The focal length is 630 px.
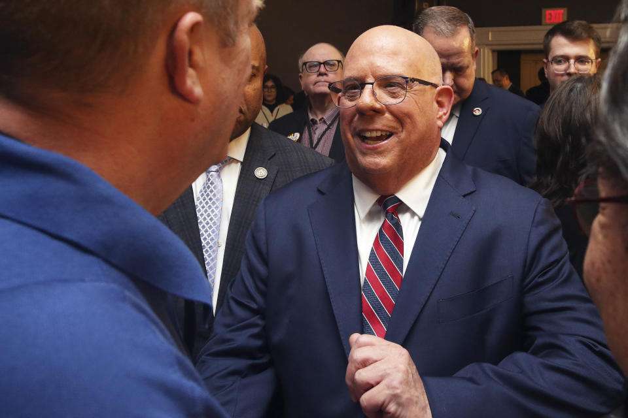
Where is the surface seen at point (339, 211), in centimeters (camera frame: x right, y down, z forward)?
(7, 1, 179)

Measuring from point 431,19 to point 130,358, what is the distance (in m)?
2.98

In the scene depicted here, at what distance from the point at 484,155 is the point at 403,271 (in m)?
1.57

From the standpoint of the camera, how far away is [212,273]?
2107 millimetres

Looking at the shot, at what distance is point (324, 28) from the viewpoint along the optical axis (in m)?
9.36

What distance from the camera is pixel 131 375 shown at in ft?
1.86

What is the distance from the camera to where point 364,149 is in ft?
5.93

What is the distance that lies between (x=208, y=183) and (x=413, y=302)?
3.13 ft

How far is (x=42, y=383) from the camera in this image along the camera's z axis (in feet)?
1.75

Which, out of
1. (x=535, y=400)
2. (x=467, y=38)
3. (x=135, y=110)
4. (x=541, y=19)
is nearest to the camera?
(x=135, y=110)

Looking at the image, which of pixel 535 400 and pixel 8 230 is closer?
pixel 8 230

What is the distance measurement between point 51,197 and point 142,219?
96 mm

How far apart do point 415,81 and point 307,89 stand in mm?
2536

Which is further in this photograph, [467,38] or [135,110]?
[467,38]

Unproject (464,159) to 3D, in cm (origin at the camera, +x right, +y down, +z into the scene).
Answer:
(74, -24, 307)

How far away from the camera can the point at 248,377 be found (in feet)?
5.43

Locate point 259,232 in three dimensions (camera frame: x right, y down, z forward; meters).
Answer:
(-0.16, 0.07, 1.81)

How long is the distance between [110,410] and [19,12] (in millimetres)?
392

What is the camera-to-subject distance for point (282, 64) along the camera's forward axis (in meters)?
9.38

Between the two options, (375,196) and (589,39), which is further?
(589,39)

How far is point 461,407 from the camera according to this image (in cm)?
143

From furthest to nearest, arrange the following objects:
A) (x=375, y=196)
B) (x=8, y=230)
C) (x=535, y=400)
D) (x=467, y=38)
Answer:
(x=467, y=38) → (x=375, y=196) → (x=535, y=400) → (x=8, y=230)

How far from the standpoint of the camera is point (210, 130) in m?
0.82
